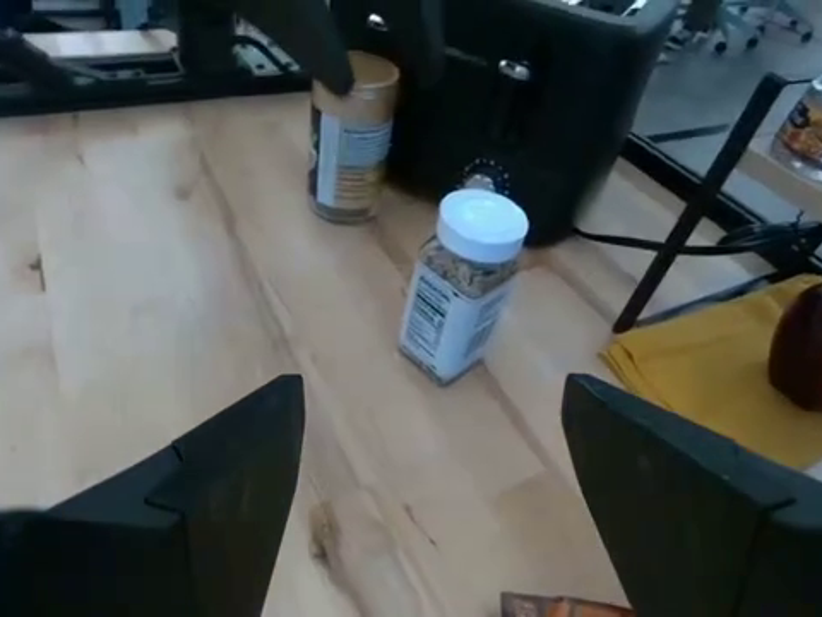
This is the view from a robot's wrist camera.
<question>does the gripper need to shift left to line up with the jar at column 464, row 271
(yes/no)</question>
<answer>no</answer>
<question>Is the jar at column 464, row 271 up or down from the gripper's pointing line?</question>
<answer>down</answer>
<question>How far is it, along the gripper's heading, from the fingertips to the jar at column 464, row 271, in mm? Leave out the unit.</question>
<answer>166</answer>
